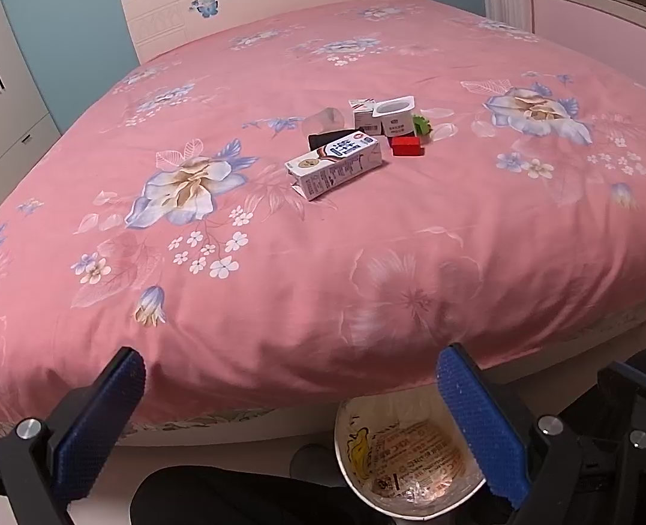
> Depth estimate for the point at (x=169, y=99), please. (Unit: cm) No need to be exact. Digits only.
96
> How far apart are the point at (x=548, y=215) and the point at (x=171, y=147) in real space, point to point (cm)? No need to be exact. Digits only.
65
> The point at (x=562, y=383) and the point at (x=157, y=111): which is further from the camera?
point at (x=157, y=111)
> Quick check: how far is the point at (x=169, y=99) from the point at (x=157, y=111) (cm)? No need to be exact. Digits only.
9
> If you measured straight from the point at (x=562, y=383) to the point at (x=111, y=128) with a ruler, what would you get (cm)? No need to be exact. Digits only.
138
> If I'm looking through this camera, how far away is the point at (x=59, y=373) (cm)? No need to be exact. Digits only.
34
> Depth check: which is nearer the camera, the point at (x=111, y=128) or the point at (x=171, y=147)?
point at (x=171, y=147)
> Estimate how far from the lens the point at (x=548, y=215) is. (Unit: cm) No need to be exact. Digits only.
36
